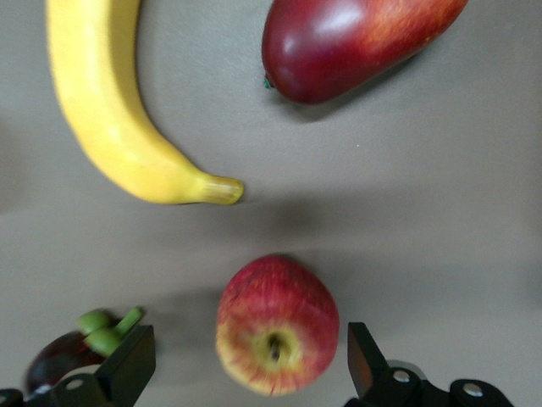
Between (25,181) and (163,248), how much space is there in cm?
10.0

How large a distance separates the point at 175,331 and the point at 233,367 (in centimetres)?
7.9

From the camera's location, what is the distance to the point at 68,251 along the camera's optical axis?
22.6cm

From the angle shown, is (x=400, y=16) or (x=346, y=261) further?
(x=346, y=261)

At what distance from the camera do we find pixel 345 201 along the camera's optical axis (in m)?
0.21

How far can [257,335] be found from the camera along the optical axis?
179 millimetres

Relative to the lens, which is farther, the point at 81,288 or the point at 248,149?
the point at 81,288

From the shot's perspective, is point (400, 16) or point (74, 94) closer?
point (400, 16)

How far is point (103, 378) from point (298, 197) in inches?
5.63

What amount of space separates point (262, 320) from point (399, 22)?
15.9cm

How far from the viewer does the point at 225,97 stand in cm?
20.1

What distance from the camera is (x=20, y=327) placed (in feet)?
0.79

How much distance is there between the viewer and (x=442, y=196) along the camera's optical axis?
214 millimetres

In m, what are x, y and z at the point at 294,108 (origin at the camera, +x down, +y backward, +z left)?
(-0.061, -0.201, -0.013)

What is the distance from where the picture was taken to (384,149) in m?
0.21

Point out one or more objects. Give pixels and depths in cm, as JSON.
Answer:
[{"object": "apple", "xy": [277, 324], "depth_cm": 17.9}, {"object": "green stem", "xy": [105, 341], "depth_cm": 20.7}]

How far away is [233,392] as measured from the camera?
25.1cm

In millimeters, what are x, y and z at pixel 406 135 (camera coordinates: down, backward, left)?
(-45, -204, -83)
